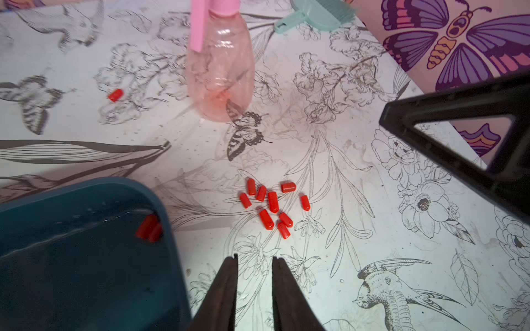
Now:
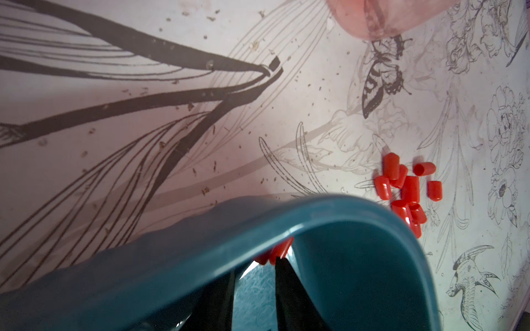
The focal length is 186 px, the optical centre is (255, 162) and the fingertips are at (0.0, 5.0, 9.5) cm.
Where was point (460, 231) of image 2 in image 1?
[360, 240]
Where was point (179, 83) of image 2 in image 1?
[117, 159]
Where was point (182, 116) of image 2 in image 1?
[116, 171]
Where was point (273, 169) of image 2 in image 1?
[161, 192]
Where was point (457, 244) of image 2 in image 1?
[359, 253]
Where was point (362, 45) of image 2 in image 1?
[226, 125]
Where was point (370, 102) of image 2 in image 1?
[233, 152]
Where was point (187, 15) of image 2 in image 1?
[125, 134]
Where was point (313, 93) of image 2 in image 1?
[190, 153]
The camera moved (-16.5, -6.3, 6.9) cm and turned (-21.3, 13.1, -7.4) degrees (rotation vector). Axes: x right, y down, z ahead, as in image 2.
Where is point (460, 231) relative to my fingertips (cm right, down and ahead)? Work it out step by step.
Match in image 1: (360, 240)
Lens distortion: small
Without the rotation = (360, 240) rotated by (21.3, -13.1, 7.4) degrees = (299, 171)
Shift in x = 299 - 460 = -161 px
Pixels from centre = 299 - 255 = 44 px
Depth = (focal length × move right - pixels from centre × move ahead) / shift = (186 × (-16.5) - 44 × 6.9) / (-161) = (-3069 - 303.6) / (-161) = -3372.6 / (-161) = 20.9 cm
Right of the camera ≈ 23.1 cm
Down from the camera ≈ 7.3 cm
From the fingertips = (right, down, depth) - fingertips = (23.1, 7.3, 20.9) - (0.0, 5.0, 9.5) = (23.1, 2.3, 11.4) cm
Between the fingers? no
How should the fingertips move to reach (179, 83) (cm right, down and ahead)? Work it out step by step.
Match in image 1: (117, 159)
Lens distortion: small
Without the rotation = (117, 159) rotated by (21.3, -13.1, 7.4) degrees = (19, 46)
Shift in x = 19 - 179 = -160 px
Pixels from centre = 19 - 255 = -236 px
Depth = (focal length × move right - pixels from centre × move ahead) / shift = (186 × (-16.5) - (-236) × 6.9) / (-160) = (-3069 - (-1628.4)) / (-160) = -1440.6 / (-160) = 9.0 cm
Right of the camera ≈ -3.7 cm
Down from the camera ≈ -3.6 cm
From the fingertips = (right, down, depth) - fingertips = (-3.7, -3.6, 9.0) - (0.0, 5.0, 9.5) = (-3.7, -8.6, -0.5) cm
Between the fingers? no
